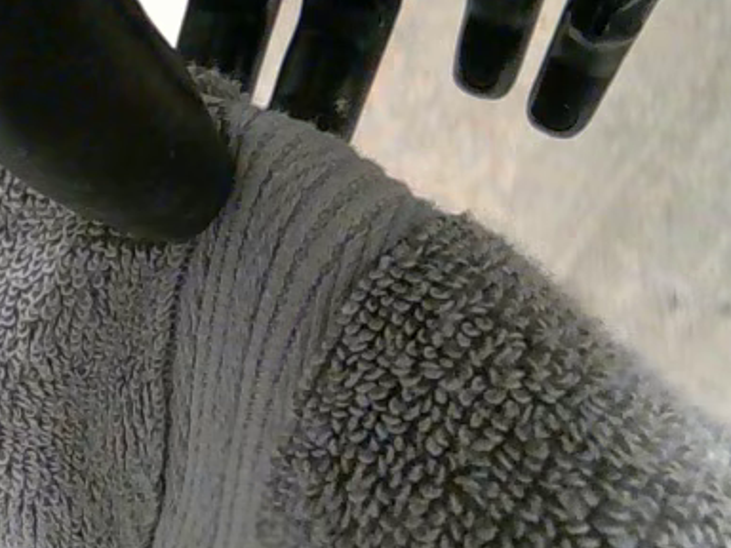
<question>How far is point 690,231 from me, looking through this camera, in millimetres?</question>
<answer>673 mm</answer>
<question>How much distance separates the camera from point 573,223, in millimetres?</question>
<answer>726 mm</answer>
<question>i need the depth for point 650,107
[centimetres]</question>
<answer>69.2 cm</answer>
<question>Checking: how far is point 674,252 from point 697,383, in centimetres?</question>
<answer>11.2 cm</answer>
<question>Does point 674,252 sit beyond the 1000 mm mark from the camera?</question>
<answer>no</answer>
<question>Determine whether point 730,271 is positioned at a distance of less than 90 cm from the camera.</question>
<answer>yes</answer>
